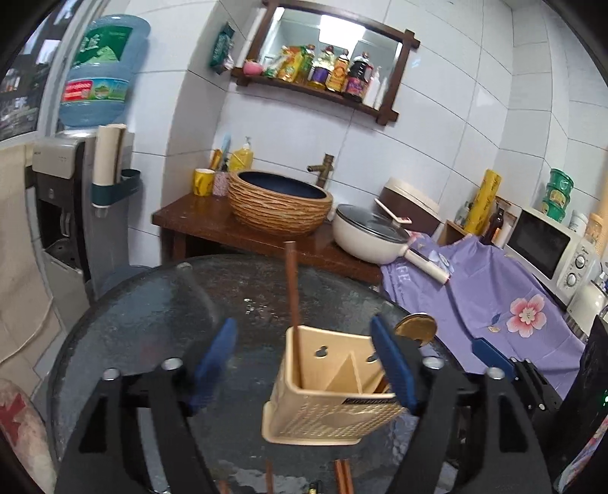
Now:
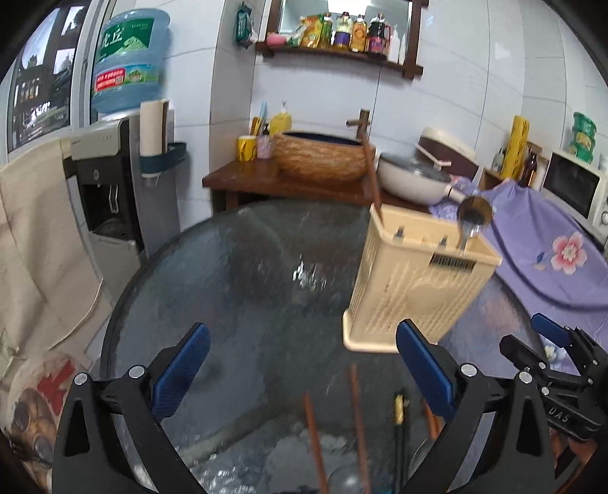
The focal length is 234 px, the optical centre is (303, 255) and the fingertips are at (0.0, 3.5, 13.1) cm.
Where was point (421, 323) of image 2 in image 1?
[339, 429]
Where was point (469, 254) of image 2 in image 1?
[385, 396]
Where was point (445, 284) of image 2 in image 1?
[362, 412]
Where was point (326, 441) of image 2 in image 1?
out of view
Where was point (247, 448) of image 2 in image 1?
out of view
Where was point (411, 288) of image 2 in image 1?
[325, 414]
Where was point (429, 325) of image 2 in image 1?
[349, 430]
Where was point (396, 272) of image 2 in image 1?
[306, 406]
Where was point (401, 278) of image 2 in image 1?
[313, 409]
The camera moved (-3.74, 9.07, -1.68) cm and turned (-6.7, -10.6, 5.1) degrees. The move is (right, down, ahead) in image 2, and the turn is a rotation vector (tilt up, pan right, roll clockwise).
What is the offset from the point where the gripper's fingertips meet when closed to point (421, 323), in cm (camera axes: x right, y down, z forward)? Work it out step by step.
Same point in image 1: (339, 429)
Lens distortion: too large to triangulate
Estimated depth ≈ 23.2 cm
Right of the camera ≈ 13.3 cm
Down from the camera ≈ 7.7 cm
Offset = (right, down, depth) - fingertips = (13.3, 7.7, 23.2) - (0.0, 3.5, 13.1) = (13.3, 4.2, 10.1) cm
Between the fingers? no
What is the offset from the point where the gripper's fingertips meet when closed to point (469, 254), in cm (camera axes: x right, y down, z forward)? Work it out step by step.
Same point in image 1: (385, 396)
Lens distortion: too large to triangulate
Estimated depth ≈ 17.3 cm
Right of the camera ≈ 15.1 cm
Down from the camera ≈ -0.1 cm
Offset = (right, down, depth) - fingertips = (15.1, -0.1, 17.3) - (0.0, 3.5, 13.1) = (15.1, -3.6, 4.2) cm
Between the fingers? no
